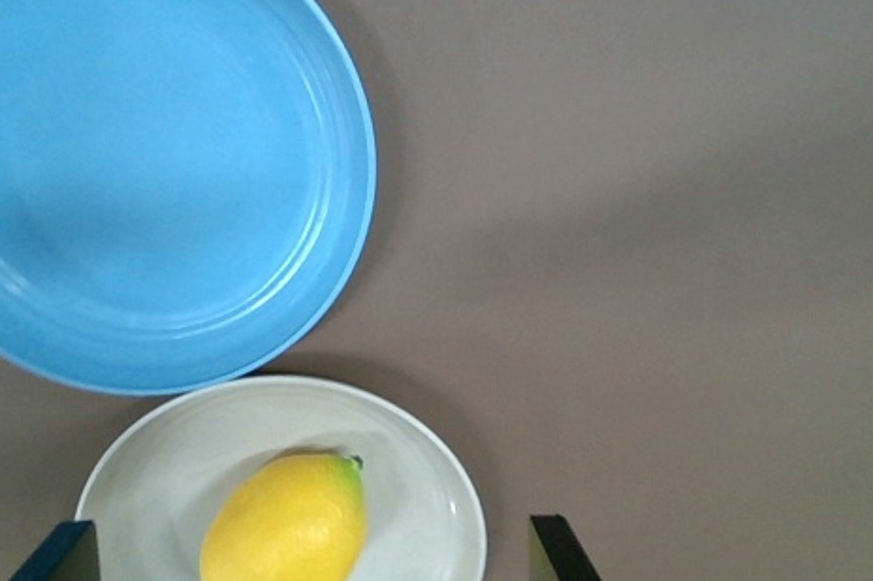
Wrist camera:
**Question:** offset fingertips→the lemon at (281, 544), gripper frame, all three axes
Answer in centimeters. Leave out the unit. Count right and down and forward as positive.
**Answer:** -2.2, 6.9, 12.5

